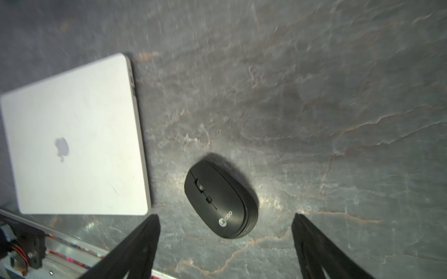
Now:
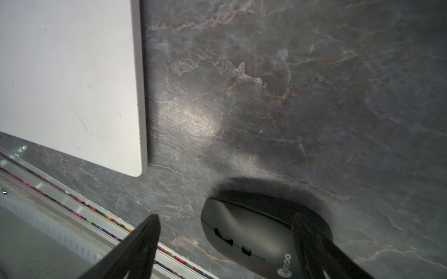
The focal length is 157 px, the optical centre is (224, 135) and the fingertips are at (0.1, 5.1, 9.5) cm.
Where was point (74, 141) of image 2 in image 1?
[108, 203]
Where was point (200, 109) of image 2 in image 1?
[174, 162]
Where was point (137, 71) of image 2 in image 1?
[140, 150]
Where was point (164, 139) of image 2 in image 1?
[159, 185]
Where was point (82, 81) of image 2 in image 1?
[114, 165]
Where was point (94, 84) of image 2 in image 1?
[120, 165]
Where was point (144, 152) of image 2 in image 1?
[148, 195]
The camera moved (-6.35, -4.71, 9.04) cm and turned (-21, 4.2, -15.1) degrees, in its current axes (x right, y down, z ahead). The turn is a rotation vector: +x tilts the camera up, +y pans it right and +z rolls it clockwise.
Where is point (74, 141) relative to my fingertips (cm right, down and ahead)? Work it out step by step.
In image 1: (108, 203)
Lens distortion: small, but non-square pixels can throw off triangulation
Estimated depth ≈ 14.4 cm
Right of the camera ≈ -13.9 cm
Down from the camera ≈ 0.5 cm
From the fingertips = (right, down, depth) − fingertips = (-13.9, 0.5, 14.4) − (0.1, 5.1, 9.5) = (-14.0, -4.6, 4.9) cm
Between the fingers? no
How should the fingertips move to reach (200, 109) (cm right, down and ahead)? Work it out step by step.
In image 1: (174, 162)
Lens distortion: small
Corrected for the turn = (174, 162) rotated by (21, -4.2, 15.1) degrees = (162, 88)
Parallax in x = 162 − 200 = -38 px
Pixels from centre = 162 − 224 = -62 px
Depth = (focal length × move right − pixels from centre × move ahead) ÷ parallax = (157 × (-6.35) − (-62) × 9.04) ÷ (-38) = (-996.95 − (-560.48)) ÷ (-38) = -436.47 ÷ (-38) = 11.5 cm
Right of the camera = (x − centre x) × depth ÷ focal length = (200 − 224) × 11.5 ÷ 157 = -1.8 cm
Down from the camera = (y − centre y) × depth ÷ focal length = (109 − 135) × 11.5 ÷ 157 = -1.9 cm
From the fingertips = (right, down, depth) − fingertips = (-1.8, -1.9, 11.5) − (0.1, 5.1, 9.5) = (-1.9, -7.0, 2.0) cm
Between the fingers? no
